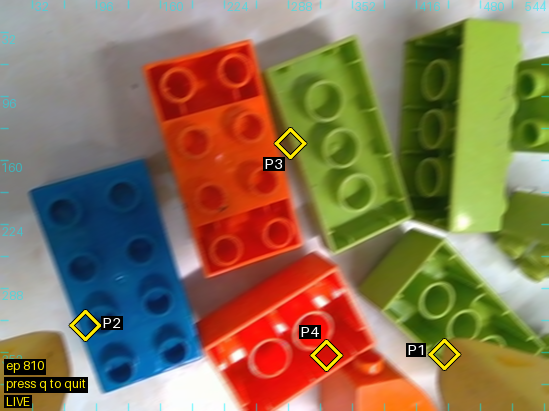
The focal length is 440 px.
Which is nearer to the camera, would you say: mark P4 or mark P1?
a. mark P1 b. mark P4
a
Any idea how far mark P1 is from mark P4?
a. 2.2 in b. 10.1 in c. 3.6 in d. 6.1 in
a
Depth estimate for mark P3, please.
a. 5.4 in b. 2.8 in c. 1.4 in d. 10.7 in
a
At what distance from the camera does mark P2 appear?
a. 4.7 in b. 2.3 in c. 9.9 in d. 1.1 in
a
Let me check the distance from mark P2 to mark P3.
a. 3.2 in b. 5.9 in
a
